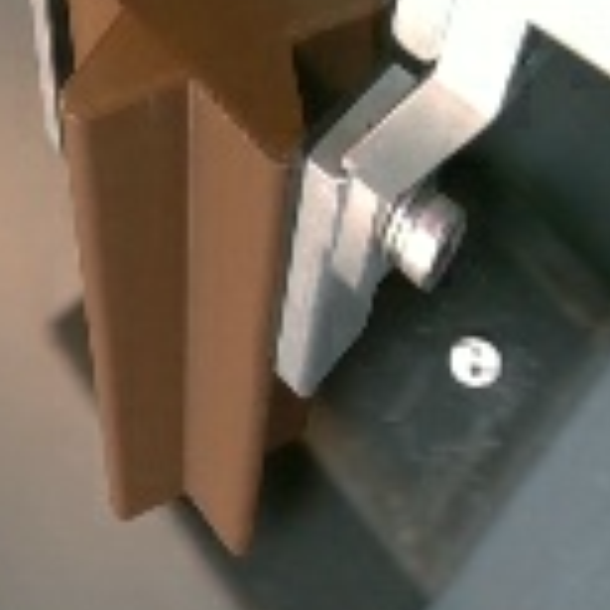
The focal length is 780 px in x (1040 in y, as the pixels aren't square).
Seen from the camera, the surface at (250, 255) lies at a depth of 11.9 cm.
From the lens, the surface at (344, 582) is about 21.2 cm away.
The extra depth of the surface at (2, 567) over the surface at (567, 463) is 8.1 cm.
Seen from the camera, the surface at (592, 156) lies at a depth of 20.6 cm.
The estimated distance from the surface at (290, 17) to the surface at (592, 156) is 10.7 cm.
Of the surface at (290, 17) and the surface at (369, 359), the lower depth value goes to the surface at (290, 17).
